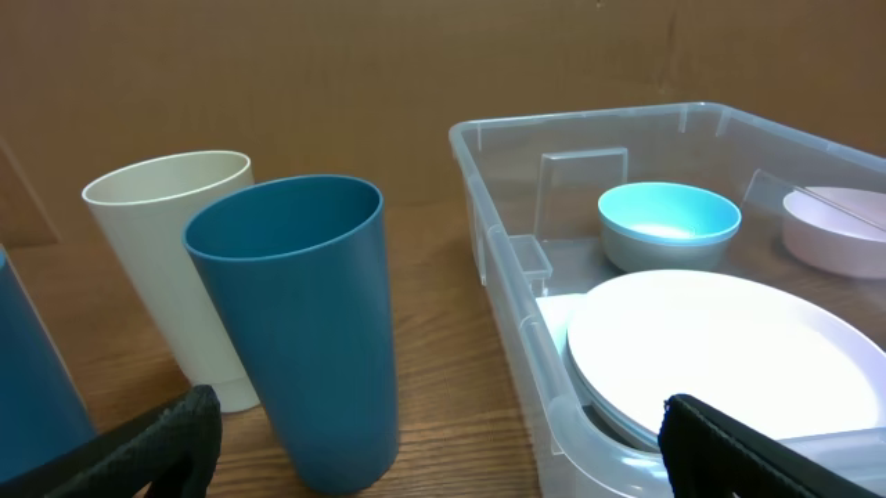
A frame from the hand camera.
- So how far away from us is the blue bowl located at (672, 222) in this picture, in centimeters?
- About 43.5 centimeters
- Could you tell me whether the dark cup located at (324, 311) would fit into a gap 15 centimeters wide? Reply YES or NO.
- YES
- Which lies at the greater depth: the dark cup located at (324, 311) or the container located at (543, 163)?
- The container
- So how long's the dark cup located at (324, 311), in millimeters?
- About 173 millimeters
